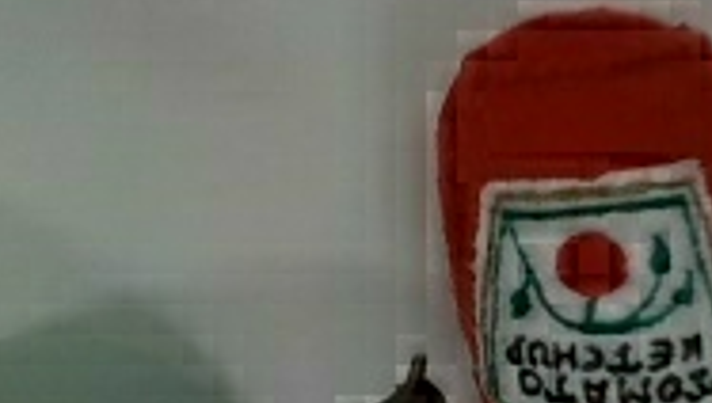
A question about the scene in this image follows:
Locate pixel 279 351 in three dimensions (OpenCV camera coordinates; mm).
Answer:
(-16, 33, 259)

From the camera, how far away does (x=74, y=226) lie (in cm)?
26.5

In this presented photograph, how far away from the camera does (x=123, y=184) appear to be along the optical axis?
0.874 ft

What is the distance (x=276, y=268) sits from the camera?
0.858 ft

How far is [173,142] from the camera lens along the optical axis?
267 millimetres

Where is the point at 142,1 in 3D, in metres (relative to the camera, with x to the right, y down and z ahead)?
(-0.048, -0.045, 0.273)

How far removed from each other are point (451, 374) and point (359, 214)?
1.61 inches

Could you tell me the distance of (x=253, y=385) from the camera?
0.850ft

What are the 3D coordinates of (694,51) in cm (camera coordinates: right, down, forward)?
(6.4, -2.8, 21.6)

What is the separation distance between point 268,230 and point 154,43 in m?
0.050

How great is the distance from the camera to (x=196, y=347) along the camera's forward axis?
261 millimetres

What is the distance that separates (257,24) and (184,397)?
8.5 cm

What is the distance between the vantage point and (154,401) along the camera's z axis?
0.857 feet

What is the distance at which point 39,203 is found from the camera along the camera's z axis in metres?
0.267

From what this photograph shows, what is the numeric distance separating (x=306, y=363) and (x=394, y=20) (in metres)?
0.080

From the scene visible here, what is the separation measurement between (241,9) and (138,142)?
0.038m

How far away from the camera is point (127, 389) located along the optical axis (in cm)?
26.2

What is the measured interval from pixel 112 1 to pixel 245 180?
51 mm
